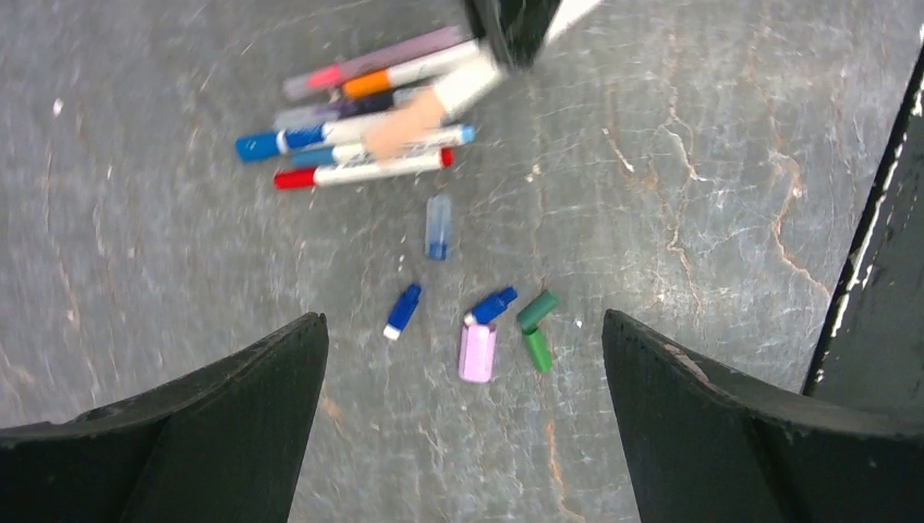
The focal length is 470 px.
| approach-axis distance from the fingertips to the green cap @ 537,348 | 8.0 centimeters |
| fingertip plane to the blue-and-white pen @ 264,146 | 17.6 centimeters |
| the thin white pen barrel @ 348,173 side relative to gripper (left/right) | left |
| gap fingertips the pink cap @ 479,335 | 17.4 centimeters |
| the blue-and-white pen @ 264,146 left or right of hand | left |
